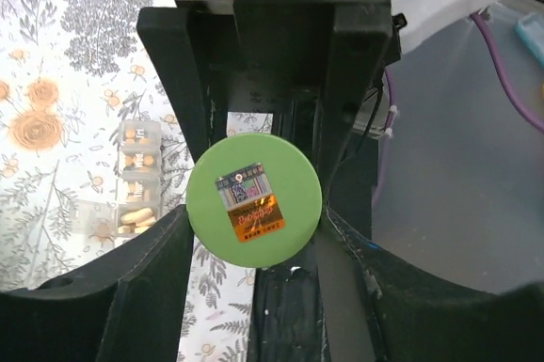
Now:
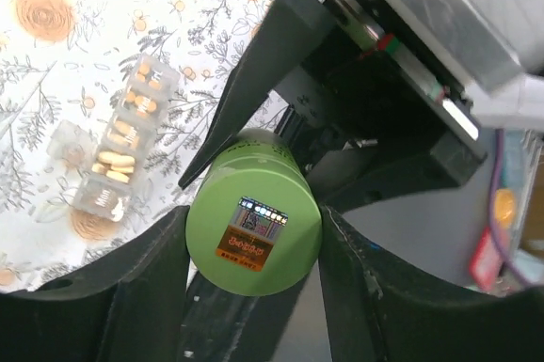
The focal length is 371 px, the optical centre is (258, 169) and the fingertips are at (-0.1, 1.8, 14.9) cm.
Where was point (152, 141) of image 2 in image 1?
[160, 188]
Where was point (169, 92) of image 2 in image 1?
[158, 141]
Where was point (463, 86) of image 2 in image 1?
out of view
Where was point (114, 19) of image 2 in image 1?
[91, 106]
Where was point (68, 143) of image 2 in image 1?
[93, 220]
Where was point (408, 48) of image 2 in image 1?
out of view
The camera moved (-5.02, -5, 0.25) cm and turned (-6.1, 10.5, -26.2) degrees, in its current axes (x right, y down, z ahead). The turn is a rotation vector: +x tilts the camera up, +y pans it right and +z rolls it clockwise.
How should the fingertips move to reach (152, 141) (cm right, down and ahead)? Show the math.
Same point in image 1: (160, 188)
Lens distortion: small
Corrected for the turn = (160, 188) rotated by (6.1, -10.5, 26.2) degrees = (95, 85)
Parallax in x = 95 − 152 = -57 px
Pixels from centre = 95 − 258 = -163 px
Depth = (focal length × move right − pixels from centre × move ahead) / parallax = (371 × (-5.02) − (-163) × 0.25) / (-57) = (-1862.42 − (-40.75)) / (-57) = -1821.67 / (-57) = 32.0 cm
Right of the camera = (x − centre x) × depth / focal length = (152 − 258) × 32.0 / 371 = -9.1 cm
Down from the camera = (y − centre y) × depth / focal length = (141 − 169) × 32.0 / 371 = -2.4 cm
From the fingertips = (right, down, depth) − fingertips = (-9.1, -2.4, 32.0) − (-0.1, 1.8, 14.9) = (-9.0, -4.2, 17.1) cm
Between the fingers? no
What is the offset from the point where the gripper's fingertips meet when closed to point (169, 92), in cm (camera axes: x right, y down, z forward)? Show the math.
Same point in image 1: (158, 141)
Lens distortion: small
Corrected for the turn = (158, 141) rotated by (6.1, -10.5, 26.2) degrees = (115, 38)
Parallax in x = 115 − 169 = -54 px
Pixels from centre = 115 − 258 = -143 px
Depth = (focal length × move right − pixels from centre × move ahead) / parallax = (371 × (-5.02) − (-143) × 0.25) / (-54) = (-1862.42 − (-35.75)) / (-54) = -1826.67 / (-54) = 33.8 cm
Right of the camera = (x − centre x) × depth / focal length = (169 − 258) × 33.8 / 371 = -8.1 cm
Down from the camera = (y − centre y) × depth / focal length = (92 − 169) × 33.8 / 371 = -7.0 cm
From the fingertips = (right, down, depth) − fingertips = (-8.1, -7.0, 33.8) − (-0.1, 1.8, 14.9) = (-8.0, -8.8, 18.9) cm
Between the fingers? no
